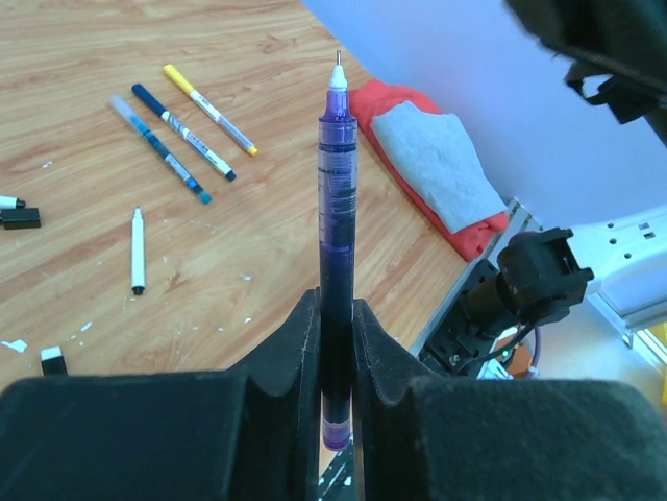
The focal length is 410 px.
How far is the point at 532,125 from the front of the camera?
0.653 metres

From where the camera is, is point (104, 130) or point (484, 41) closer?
point (104, 130)

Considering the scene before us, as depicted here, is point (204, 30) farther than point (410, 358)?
Yes

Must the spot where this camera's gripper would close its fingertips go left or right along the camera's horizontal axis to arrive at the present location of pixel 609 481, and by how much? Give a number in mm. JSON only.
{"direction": "right", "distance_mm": 20}

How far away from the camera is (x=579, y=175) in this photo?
0.654m

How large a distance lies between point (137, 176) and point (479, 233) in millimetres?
442

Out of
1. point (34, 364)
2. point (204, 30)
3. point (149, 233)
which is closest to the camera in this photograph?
point (34, 364)

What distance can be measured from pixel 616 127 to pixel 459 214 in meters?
0.280

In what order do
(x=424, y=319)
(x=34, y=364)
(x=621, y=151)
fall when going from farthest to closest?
(x=621, y=151), (x=424, y=319), (x=34, y=364)

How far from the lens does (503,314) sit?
45.6 centimetres

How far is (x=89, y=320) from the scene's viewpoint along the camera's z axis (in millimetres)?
304

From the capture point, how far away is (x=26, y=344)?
0.277 m

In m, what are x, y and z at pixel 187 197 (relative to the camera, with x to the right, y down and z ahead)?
(-0.150, -0.055, 0.399)

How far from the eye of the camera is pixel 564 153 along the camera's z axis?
2.131ft

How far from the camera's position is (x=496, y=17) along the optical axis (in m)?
0.602

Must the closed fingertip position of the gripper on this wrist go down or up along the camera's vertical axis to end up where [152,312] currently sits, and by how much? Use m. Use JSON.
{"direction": "down", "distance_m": 0.029}

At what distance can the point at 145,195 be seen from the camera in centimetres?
37.7

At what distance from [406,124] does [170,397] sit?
1.957ft

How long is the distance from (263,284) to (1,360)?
0.659 ft

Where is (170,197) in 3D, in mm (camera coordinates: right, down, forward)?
(-163, -54, 390)

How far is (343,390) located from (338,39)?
2.501 feet

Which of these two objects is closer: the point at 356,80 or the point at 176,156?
the point at 176,156

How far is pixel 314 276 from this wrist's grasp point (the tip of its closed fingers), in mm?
281

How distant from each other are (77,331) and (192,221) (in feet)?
0.451

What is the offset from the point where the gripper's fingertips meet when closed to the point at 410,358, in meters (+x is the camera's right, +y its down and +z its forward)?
(0.016, 0.004, -0.060)

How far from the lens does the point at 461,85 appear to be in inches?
26.68

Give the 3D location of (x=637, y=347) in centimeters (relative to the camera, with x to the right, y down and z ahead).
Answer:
(51.4, 16.0, 69.5)
